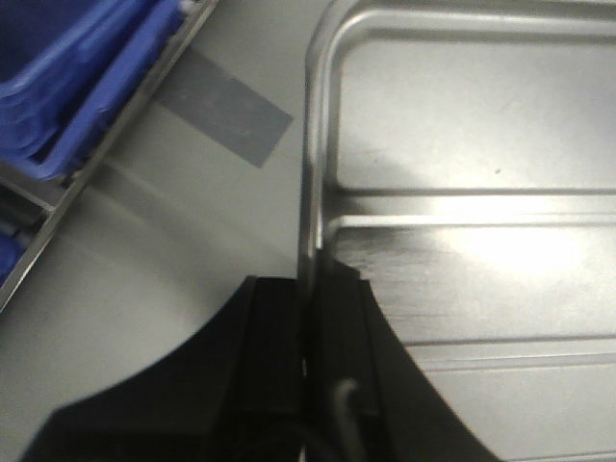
The surface at (341, 108) nearer to the lens than the surface at (598, 340)?
yes
Could you estimate how far the surface at (517, 191) is from the camera? Answer in a sentence.
That's 6.1 inches.
Which is the more distant of the surface at (357, 38) and the surface at (468, 386)? Answer in a sentence.
The more distant is the surface at (468, 386).
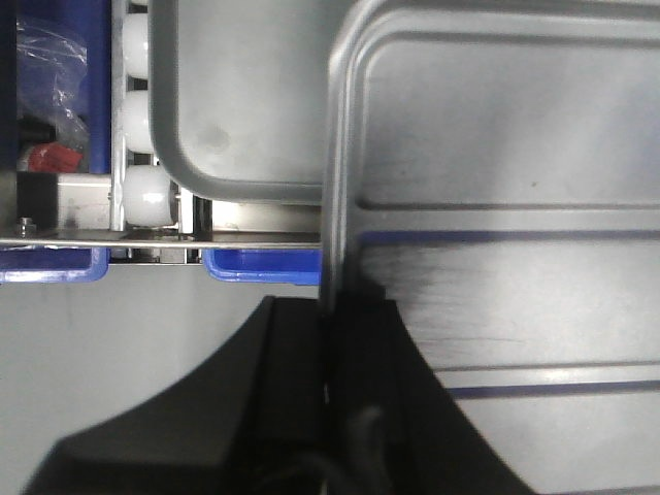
The surface at (558, 274) nearer to the lens than the surface at (408, 388)?
no
Could you estimate how far the grey metal tray at pixel (238, 93) is from the camera? Answer in a sentence.
That's 10.9 inches.
Which is the more distant of the surface at (529, 119) and the surface at (601, 444)? Answer in a sentence.
The more distant is the surface at (601, 444).
